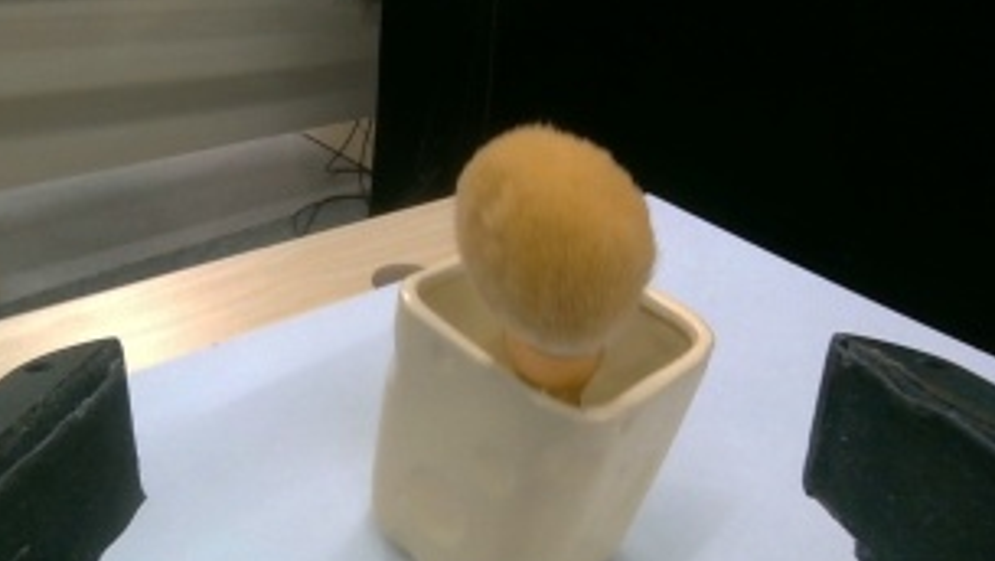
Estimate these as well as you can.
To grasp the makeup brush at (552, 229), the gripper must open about 4.1 centimeters.
